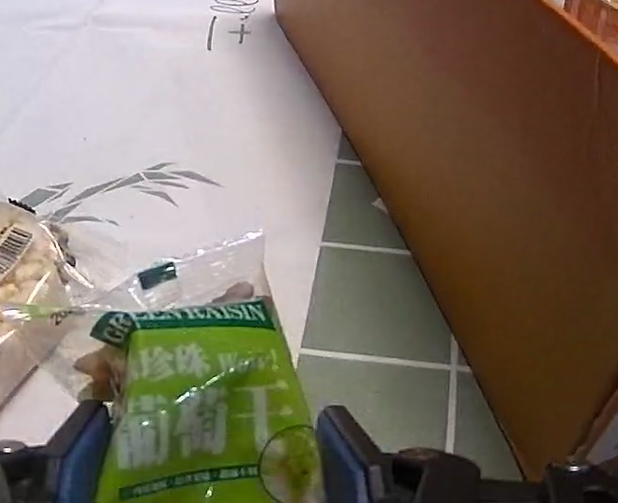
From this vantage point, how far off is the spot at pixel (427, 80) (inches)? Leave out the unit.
7.9
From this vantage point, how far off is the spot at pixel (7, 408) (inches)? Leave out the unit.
7.8
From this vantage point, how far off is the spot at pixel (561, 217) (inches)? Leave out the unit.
5.8
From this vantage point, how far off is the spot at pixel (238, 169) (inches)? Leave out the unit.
11.0
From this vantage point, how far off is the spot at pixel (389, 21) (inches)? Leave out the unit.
8.5
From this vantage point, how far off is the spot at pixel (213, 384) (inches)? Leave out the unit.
5.1
